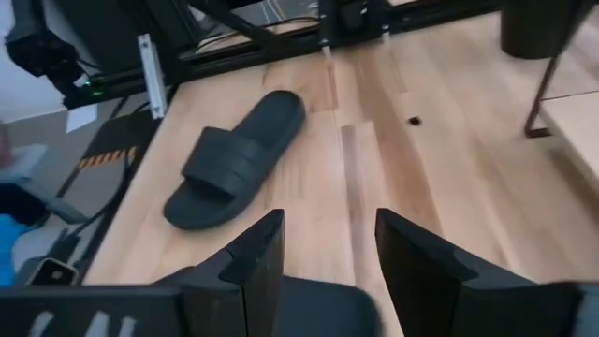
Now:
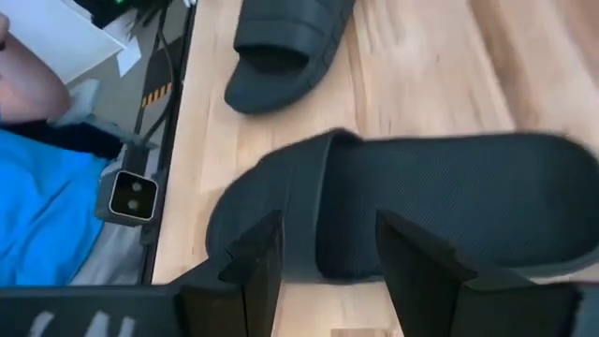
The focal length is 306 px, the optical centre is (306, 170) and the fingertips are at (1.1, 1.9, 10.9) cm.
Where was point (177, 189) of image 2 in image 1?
[95, 278]
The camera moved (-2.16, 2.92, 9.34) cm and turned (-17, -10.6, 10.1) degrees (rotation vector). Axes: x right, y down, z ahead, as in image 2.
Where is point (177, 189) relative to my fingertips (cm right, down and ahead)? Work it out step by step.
Same point in image 1: (95, 278)
Lens distortion: small, but there's too little parallax to triangulate reliably
Depth by eye ≈ 31.1 cm
Right of the camera = (x - centre x) * depth / focal length = (177 - 306) * 31.1 / 306 = -13.1 cm
Down from the camera = (y - centre y) * depth / focal length = (189 - 170) * 31.1 / 306 = 1.9 cm
Offset = (right, down, depth) - fingertips = (-13.1, 1.9, 31.1) - (1.1, 1.9, 10.9) = (-14.2, 0.0, 20.2) cm
Between the fingers? no
